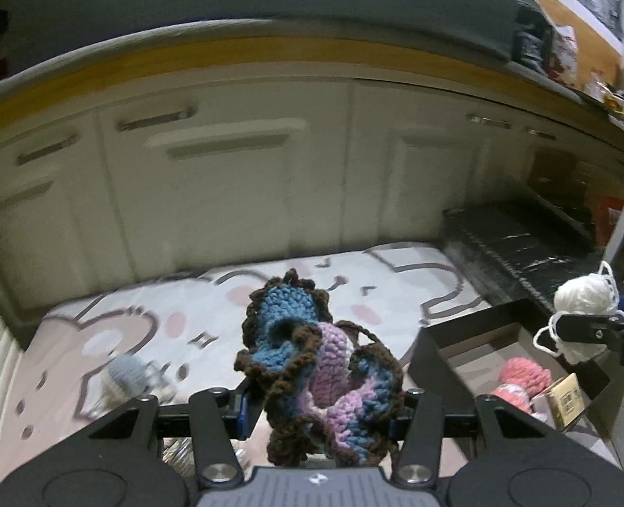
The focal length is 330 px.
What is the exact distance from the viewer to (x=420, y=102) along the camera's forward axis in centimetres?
45.5

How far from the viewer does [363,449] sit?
96mm

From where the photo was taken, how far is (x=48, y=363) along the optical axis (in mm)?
334

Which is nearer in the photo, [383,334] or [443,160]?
[383,334]

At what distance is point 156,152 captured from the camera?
0.39 metres

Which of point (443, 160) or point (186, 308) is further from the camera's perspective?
point (443, 160)

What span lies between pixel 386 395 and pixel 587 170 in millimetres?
904

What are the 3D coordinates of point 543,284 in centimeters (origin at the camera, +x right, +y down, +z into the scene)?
(32.8, 3.3, 38.6)

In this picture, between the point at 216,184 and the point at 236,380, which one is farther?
the point at 216,184

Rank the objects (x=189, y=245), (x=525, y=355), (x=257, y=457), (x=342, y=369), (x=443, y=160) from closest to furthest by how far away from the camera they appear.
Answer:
(x=342, y=369) → (x=257, y=457) → (x=525, y=355) → (x=189, y=245) → (x=443, y=160)

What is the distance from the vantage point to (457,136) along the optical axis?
506 millimetres

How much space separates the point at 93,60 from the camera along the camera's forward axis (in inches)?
10.58

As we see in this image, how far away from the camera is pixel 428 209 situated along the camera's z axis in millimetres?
576

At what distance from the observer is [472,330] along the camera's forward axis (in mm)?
358

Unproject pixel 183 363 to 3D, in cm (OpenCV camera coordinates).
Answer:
(-15.2, 12.5, 35.2)

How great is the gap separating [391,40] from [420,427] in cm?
44.2

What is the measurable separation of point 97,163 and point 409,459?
470 millimetres

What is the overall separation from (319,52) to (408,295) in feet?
1.18

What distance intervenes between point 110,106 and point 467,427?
0.46 metres

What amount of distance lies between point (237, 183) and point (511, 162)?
0.53 meters

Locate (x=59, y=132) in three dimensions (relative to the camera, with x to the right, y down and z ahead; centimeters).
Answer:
(-32.8, -17.5, 32.0)

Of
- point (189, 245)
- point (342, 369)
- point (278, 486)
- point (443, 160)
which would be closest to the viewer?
point (278, 486)

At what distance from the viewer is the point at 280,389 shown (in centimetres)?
10.5
